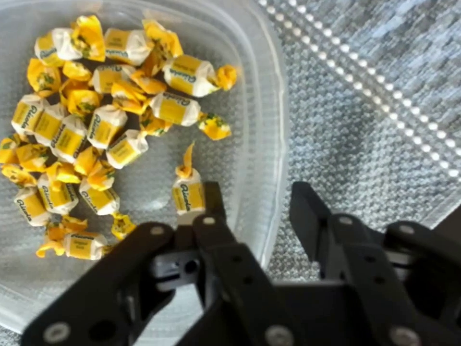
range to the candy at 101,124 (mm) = 184
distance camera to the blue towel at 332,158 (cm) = 18.0
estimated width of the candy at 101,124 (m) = 0.015
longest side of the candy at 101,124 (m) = 0.023
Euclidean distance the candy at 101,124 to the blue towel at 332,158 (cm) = 12.1
